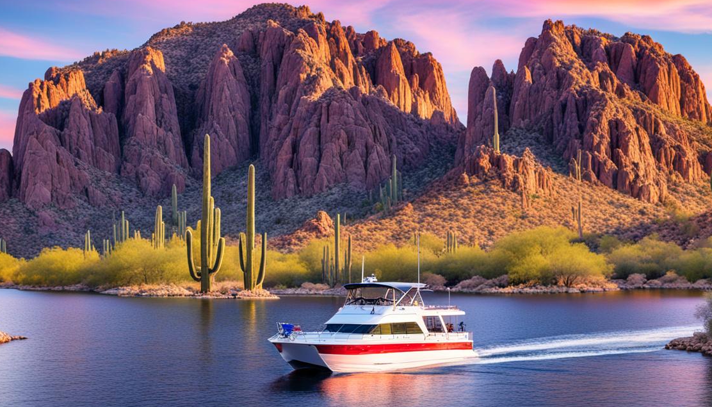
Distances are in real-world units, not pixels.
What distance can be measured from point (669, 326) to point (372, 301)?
3286 centimetres

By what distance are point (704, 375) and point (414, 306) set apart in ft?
51.8

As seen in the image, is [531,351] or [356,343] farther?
[531,351]

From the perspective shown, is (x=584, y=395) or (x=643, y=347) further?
(x=643, y=347)

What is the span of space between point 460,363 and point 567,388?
8.35 m

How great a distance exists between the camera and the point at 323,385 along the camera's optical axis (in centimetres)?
4428

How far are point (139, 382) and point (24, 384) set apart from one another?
5766 millimetres

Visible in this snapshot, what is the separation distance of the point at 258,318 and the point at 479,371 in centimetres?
3154

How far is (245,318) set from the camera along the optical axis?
253 ft

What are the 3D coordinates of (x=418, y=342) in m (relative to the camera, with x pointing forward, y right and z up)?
(48.42, 3.47, -7.72)

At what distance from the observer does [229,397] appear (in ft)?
138

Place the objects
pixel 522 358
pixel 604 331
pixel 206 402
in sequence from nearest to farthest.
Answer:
pixel 206 402 < pixel 522 358 < pixel 604 331

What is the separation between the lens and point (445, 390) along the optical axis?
4352cm

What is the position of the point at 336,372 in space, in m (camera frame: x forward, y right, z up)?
(46.30, -1.04, -8.94)

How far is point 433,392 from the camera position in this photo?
42774mm

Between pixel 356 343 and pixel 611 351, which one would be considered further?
pixel 611 351

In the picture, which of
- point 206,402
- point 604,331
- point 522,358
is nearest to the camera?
point 206,402

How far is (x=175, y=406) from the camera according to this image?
4036cm

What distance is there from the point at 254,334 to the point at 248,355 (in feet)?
32.4

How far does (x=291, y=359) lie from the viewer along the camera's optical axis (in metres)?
47.4

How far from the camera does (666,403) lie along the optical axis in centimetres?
3977

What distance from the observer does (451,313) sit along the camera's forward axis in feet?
164

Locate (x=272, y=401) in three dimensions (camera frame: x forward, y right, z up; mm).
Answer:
(40888, -3914, -9271)
